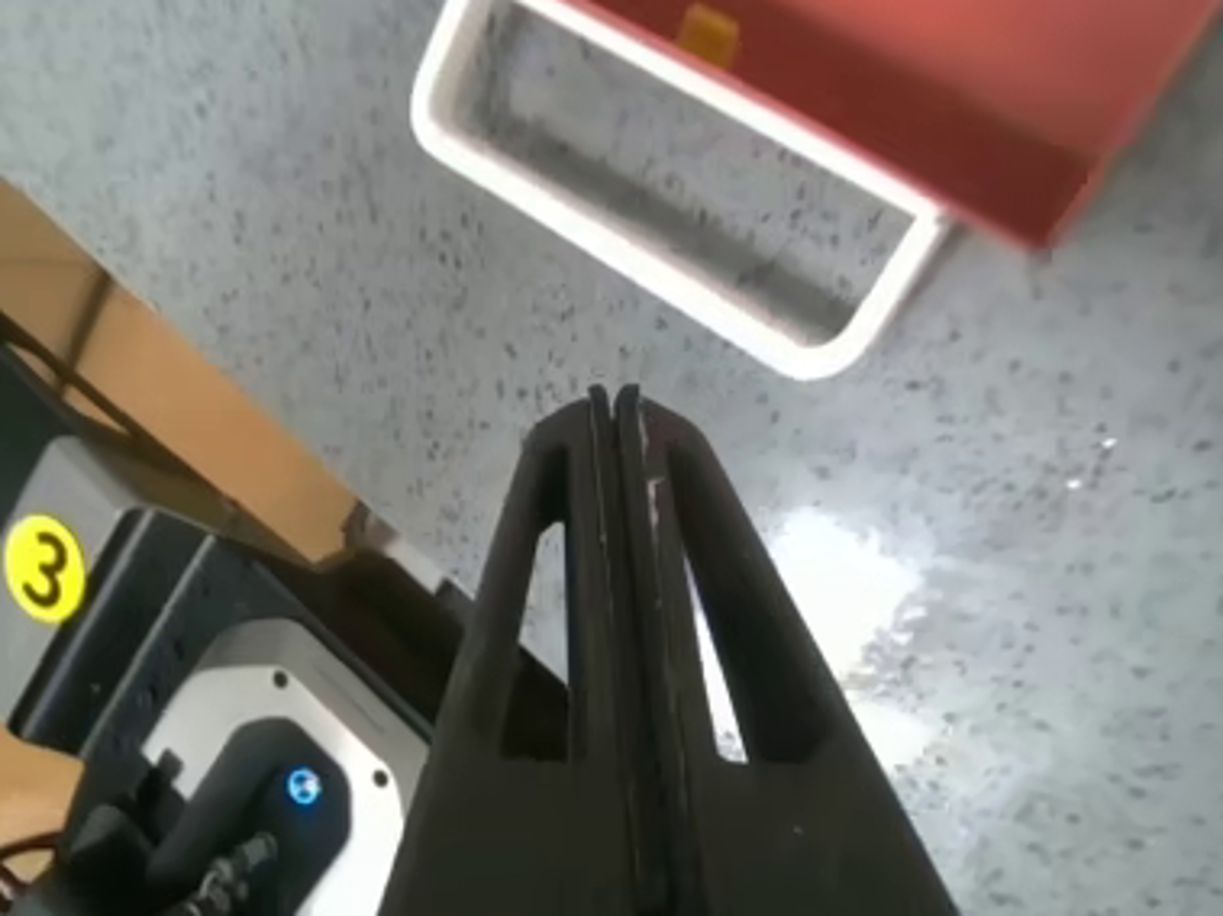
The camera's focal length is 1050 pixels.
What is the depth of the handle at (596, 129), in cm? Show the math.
Actual size ≈ 14.8 cm
Endpoints: (433, 32), (895, 309)
Size in the image = sqrt((895 - 433)^2 + (309 - 32)^2) = 539 px
Depth = focal length * actual size / size in the image = 1050 * 14.8 / 539 = 28.8 cm
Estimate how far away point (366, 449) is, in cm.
36.9
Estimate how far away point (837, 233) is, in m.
0.29
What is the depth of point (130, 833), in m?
0.49
